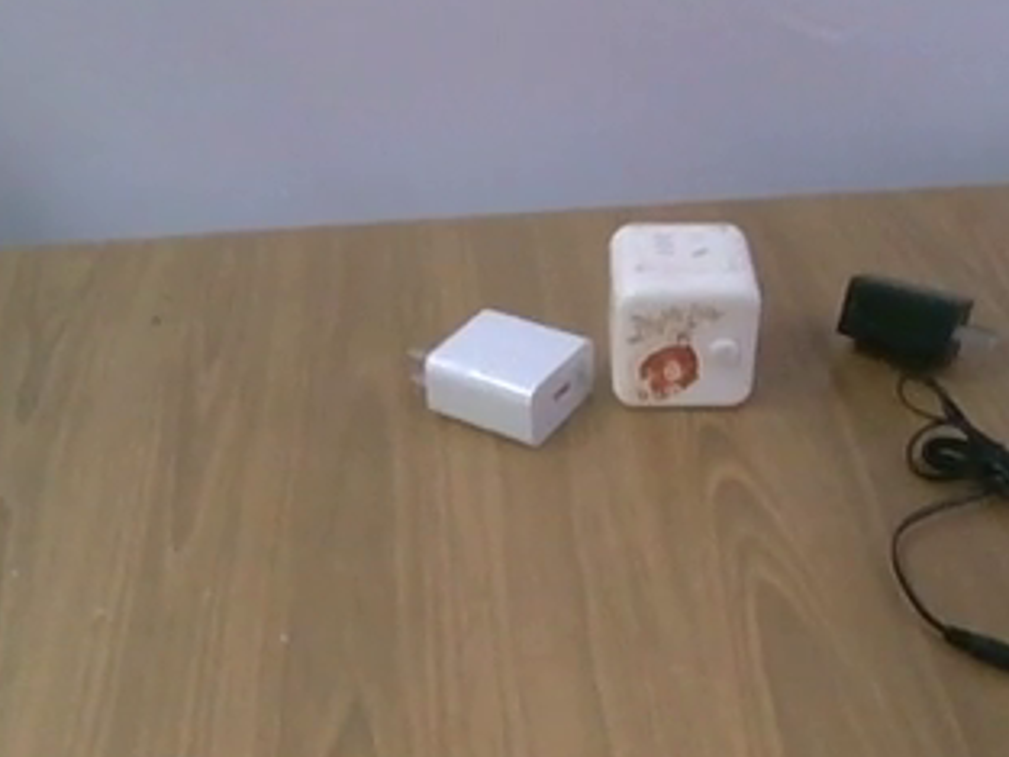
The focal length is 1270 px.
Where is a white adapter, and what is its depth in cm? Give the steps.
Location: (510, 375)
Opposite edges: (436, 351), (586, 401)
Span in pixels = sqrt((586 - 436)**2 + (401 - 351)**2) = 158 px
True span ~ 6.4 cm
Depth = focal length * true span / span in pixels = 1270 * 6.4 / 158 = 51.4 cm
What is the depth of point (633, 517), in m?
0.47
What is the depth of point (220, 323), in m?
0.58
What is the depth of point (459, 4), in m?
0.64
